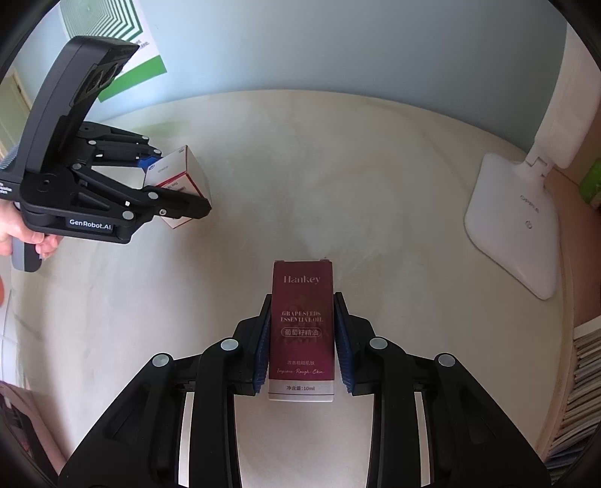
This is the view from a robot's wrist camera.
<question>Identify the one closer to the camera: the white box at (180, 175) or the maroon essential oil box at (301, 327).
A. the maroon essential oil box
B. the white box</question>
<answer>A. the maroon essential oil box</answer>
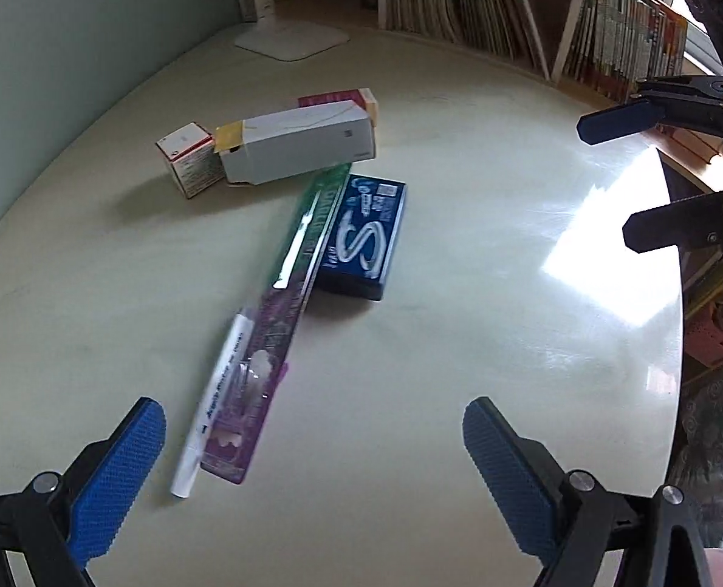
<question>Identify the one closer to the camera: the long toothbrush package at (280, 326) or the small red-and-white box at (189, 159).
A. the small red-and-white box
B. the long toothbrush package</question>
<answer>B. the long toothbrush package</answer>
